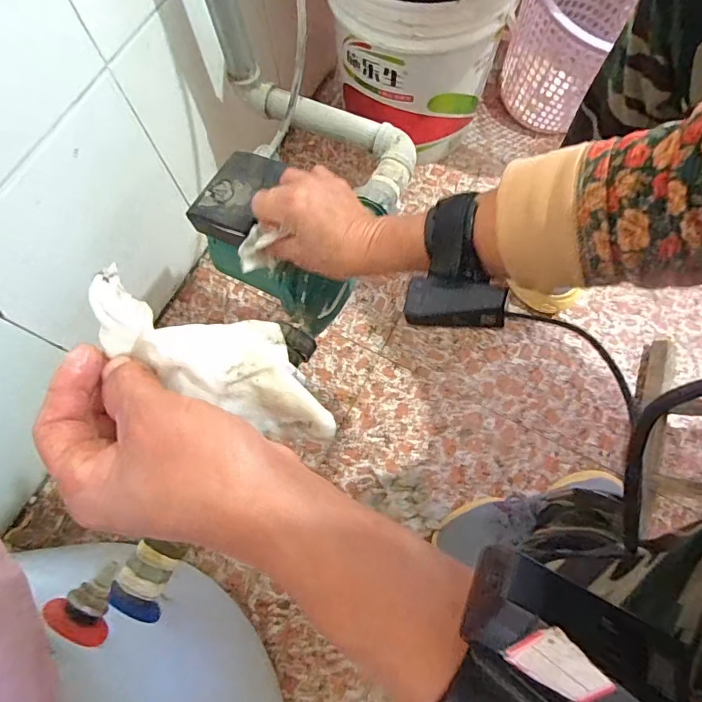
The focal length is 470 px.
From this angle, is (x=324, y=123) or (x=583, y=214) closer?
(x=583, y=214)

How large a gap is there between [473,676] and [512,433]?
1.667 feet

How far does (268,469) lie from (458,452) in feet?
1.638

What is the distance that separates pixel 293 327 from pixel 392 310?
0.278m

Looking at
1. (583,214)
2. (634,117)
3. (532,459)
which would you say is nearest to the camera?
(583,214)

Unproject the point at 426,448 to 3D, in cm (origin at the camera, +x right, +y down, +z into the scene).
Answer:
(10.3, 13.2, 64.1)

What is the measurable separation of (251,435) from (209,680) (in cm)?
39.0

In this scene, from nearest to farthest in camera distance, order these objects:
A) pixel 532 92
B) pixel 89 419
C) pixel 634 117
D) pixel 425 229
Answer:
pixel 89 419 → pixel 425 229 → pixel 634 117 → pixel 532 92

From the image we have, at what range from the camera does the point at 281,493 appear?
0.179 metres

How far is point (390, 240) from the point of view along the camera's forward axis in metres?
0.349

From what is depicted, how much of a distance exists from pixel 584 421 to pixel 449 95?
488mm

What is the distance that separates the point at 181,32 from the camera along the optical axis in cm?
58.8

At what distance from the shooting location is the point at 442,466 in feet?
2.076

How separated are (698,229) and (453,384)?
1.470 feet

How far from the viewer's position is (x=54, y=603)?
0.321 m

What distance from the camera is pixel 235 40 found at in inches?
19.95

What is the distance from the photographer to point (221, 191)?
0.446m

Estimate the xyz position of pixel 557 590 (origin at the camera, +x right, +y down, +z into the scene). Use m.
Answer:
(0.065, 0.075, 0.148)

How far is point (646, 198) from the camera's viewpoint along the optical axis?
0.807 feet

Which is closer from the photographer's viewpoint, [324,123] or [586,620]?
[586,620]

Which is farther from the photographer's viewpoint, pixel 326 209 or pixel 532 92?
pixel 532 92

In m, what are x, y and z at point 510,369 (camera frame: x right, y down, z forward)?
(0.226, 0.026, 0.665)

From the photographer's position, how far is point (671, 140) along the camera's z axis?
238 millimetres
